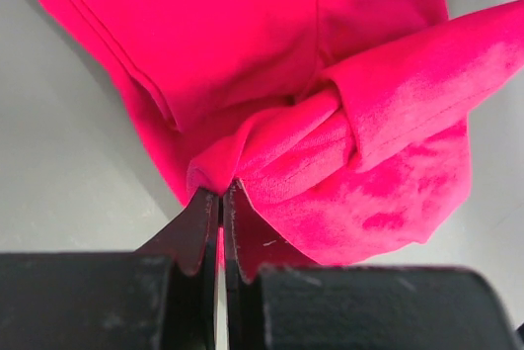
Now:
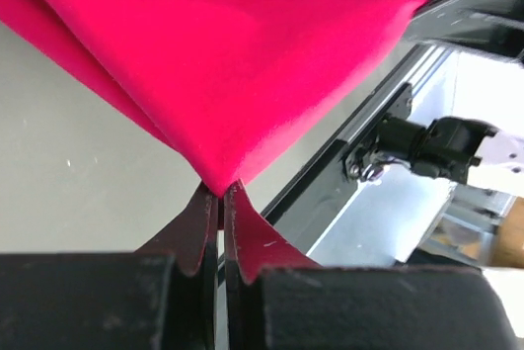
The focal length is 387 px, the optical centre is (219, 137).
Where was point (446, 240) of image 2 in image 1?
out of view
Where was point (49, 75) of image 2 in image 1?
hidden
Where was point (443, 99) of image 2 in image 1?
out of view
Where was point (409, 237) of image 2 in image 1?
out of view
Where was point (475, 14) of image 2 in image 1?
out of view
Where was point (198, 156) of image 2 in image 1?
moved
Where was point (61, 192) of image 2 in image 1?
out of view
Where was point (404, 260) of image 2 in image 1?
on the gripper
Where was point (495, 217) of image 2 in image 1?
out of view
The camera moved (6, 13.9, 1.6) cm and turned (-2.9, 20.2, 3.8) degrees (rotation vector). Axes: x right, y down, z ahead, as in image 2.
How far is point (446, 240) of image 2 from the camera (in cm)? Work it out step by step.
In image 1: out of view, so can't triangulate
Depth ≈ 230.2 cm
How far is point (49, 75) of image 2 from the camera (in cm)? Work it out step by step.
In image 1: hidden, so can't triangulate
Depth ≈ 25.0 cm
